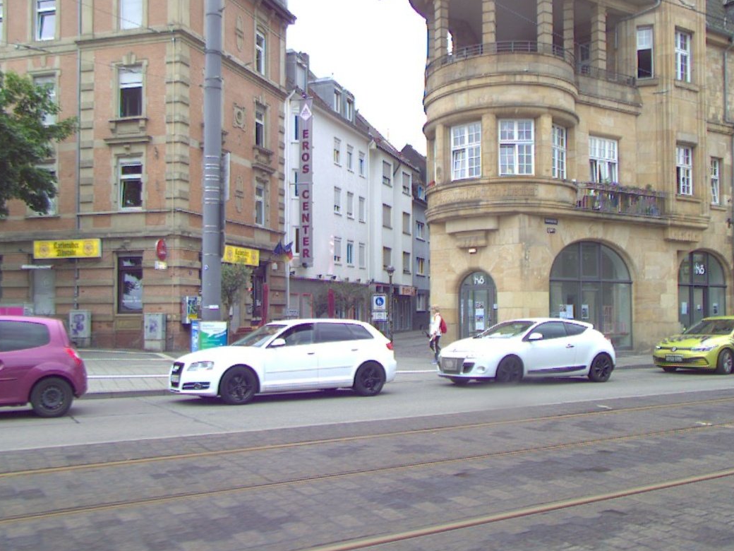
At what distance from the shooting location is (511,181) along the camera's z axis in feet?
72.3

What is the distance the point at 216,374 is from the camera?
446 inches

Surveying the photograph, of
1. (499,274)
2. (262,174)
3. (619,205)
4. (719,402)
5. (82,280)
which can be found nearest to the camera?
(719,402)

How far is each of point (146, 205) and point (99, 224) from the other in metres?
2.14

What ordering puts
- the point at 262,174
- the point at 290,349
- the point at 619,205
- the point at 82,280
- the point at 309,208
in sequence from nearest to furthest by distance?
1. the point at 290,349
2. the point at 619,205
3. the point at 82,280
4. the point at 262,174
5. the point at 309,208

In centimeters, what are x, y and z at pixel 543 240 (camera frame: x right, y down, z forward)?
(560, -107, 2262)

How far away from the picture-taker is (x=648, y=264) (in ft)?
83.6

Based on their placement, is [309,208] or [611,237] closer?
[611,237]

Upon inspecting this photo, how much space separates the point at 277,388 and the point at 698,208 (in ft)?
65.5

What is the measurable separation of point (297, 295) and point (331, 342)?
24173 mm

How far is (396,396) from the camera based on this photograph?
11.5 m

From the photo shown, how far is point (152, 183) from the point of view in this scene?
26.9 m

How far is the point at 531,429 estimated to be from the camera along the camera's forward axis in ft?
25.8

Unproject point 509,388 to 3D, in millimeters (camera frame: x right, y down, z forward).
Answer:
(2562, 1970, 12708)

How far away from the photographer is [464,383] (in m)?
13.7

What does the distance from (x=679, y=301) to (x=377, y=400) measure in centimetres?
2035

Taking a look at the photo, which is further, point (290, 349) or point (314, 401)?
point (290, 349)

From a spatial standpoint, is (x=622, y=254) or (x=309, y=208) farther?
(x=309, y=208)

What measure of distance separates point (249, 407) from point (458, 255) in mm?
14285

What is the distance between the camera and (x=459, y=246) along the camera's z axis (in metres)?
23.2

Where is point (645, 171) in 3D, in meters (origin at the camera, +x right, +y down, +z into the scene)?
(9.99, -3.60, 25.75)

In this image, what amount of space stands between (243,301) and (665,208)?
17528mm

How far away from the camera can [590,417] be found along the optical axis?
8826mm
